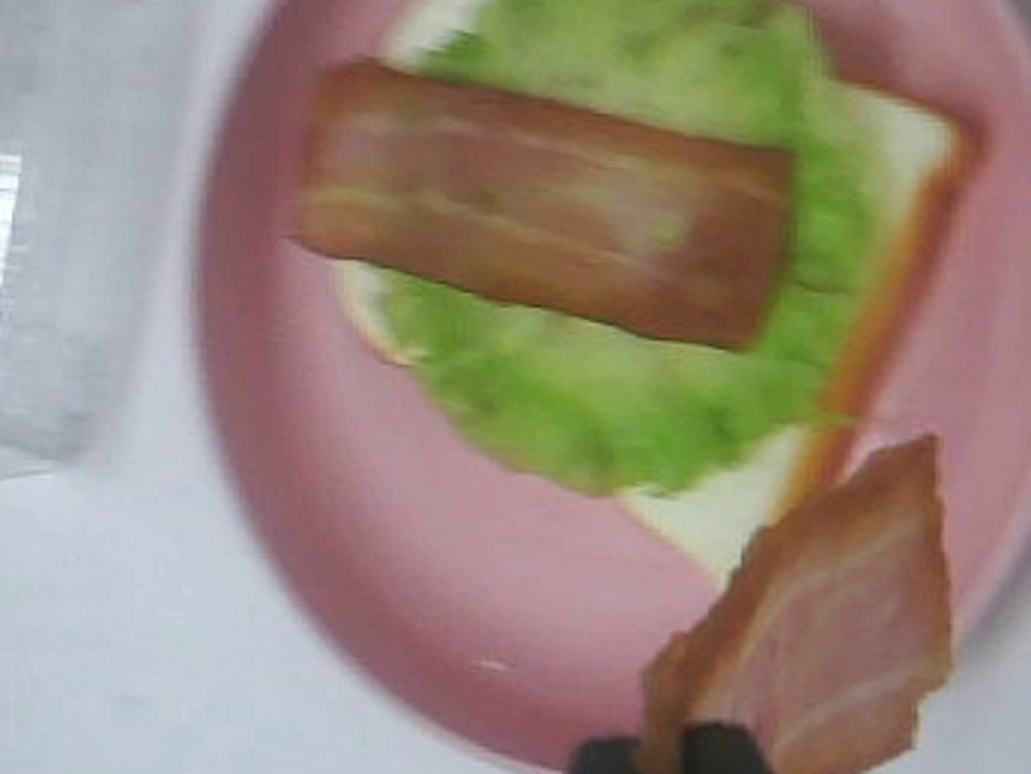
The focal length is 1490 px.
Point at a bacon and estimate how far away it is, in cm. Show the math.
Pixel: (506, 195)
Endpoints: (523, 303), (565, 105)
Size in the image = √((565 - 523)² + (303 - 105)²) = 202 px
Physical size ≈ 4.2 cm
Distance from the camera = focal length · physical size / size in the image = 1490 · 4.2 / 202 = 31.0 cm
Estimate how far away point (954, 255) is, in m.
0.306
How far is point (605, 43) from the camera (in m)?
0.312
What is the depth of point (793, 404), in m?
0.298
